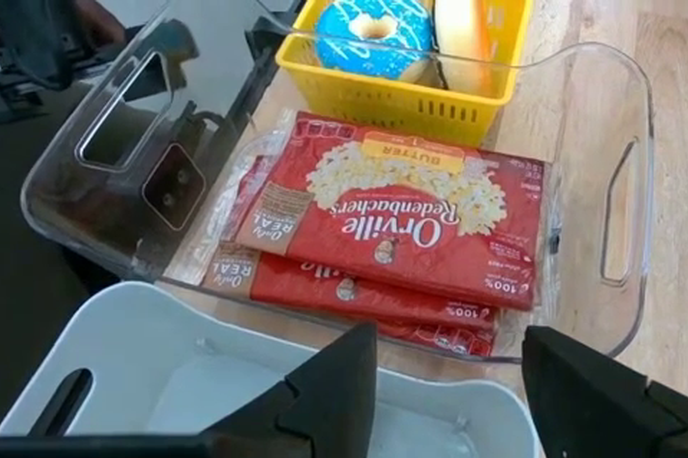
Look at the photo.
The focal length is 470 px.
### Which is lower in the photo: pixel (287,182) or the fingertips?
the fingertips

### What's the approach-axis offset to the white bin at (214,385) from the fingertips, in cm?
11.8 cm

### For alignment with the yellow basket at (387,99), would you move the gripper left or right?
left

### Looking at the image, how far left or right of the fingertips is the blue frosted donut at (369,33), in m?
left by 0.033 m

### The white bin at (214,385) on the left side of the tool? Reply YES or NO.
YES

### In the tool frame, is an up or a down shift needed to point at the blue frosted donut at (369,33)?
up

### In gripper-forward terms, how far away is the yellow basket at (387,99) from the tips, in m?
0.220 m

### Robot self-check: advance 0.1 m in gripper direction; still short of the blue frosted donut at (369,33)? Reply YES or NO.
YES

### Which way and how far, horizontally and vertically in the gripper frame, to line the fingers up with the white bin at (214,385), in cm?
left by 11.5 cm / down by 9.9 cm

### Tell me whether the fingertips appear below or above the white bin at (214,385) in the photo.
above

